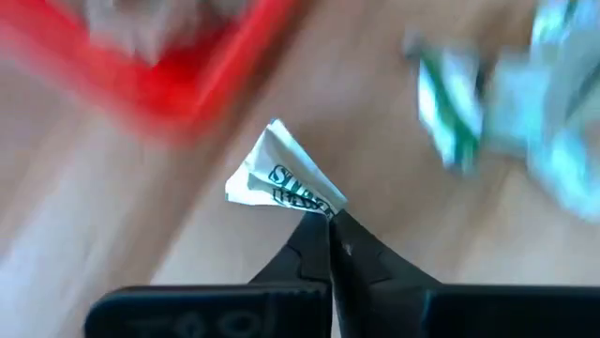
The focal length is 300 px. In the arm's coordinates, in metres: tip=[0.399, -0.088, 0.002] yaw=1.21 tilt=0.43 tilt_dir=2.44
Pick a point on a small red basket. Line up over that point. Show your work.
Small red basket: pixel (170, 97)
Where the gripper would land: (330, 225)
Offset right in the picture ~ -0.056 m
Offset up in the picture ~ 0.044 m
Picture right, in the arm's axes = (cos(yaw), sin(yaw)) = (cos(1.21), sin(1.21)) = (0.353, 0.936)
Picture up, in the arm's axes = (-sin(yaw), cos(yaw)) = (-0.936, 0.353)
Move = offset right * picture right + offset up * picture up = -0.056 * (0.353, 0.936) + 0.044 * (-0.936, 0.353) = (-0.061, -0.037) m
New position = tip + move = (0.399, -0.088) + (-0.061, -0.037) = (0.338, -0.125) m
Length of the move = sqrt((-0.061)**2 + (-0.037)**2) = 0.071 m
Lined up before the move (within 0.02 m)? 0.071 >= 0.02, so no
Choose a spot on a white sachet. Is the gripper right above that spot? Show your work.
White sachet: pixel (277, 178)
Where the gripper would land: (330, 225)
Offset right in the picture ~ -0.019 m
Offset up in the picture ~ 0.016 m
Picture right, in the arm's axes = (cos(yaw), sin(yaw)) = (cos(1.21), sin(1.21)) = (0.353, 0.936)
Picture up, in the arm's axes = (-sin(yaw), cos(yaw)) = (-0.936, 0.353)
Move = offset right * picture right + offset up * picture up = -0.019 * (0.353, 0.936) + 0.016 * (-0.936, 0.353) = (-0.022, -0.012) m
New position = tip + move = (0.399, -0.088) + (-0.022, -0.012) = (0.377, -0.100) m
Length of the move = sqrt((-0.022)**2 + (-0.012)**2) = 0.025 m
Lined up (within 0.02 m)? 0.025 >= 0.02, so no
